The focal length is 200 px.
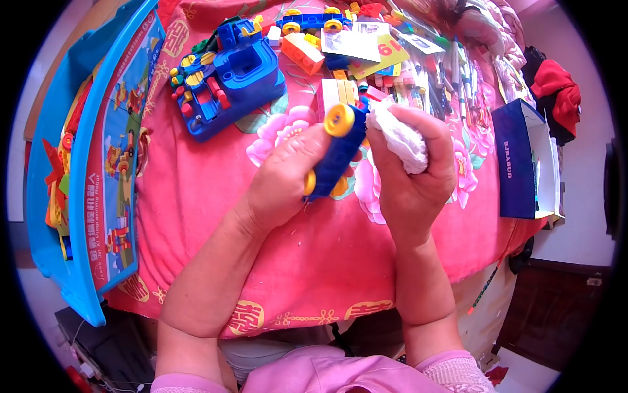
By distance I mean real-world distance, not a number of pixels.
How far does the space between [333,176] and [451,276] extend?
0.278 m

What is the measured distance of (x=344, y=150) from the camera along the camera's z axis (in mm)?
177

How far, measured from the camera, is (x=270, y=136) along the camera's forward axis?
231 mm

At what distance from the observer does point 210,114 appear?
0.647 feet

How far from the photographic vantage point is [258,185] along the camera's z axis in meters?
0.164

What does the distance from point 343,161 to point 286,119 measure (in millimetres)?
102

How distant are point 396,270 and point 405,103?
23.4cm

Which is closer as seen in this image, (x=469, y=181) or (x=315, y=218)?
(x=315, y=218)

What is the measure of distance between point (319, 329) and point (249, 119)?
2.374 ft

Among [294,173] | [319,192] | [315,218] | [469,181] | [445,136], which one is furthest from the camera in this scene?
[469,181]

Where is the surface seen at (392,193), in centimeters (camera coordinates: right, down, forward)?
(5.9, 0.2, 14.2)

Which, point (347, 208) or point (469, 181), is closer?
point (347, 208)

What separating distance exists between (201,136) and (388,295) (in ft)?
1.058

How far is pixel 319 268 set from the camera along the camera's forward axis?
0.722 ft

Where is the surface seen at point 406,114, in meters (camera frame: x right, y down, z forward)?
(0.063, -0.051, 0.119)

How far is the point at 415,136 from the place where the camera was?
119 mm

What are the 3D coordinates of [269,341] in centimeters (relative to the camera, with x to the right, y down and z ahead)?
(-11.2, 37.8, 38.9)

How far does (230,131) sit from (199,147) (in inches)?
1.73

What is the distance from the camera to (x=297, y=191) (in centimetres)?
16.4

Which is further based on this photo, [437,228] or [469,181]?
[469,181]

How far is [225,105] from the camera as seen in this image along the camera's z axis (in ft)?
0.652

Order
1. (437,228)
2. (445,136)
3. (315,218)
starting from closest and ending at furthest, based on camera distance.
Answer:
(445,136), (315,218), (437,228)

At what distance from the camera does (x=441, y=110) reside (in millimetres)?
254
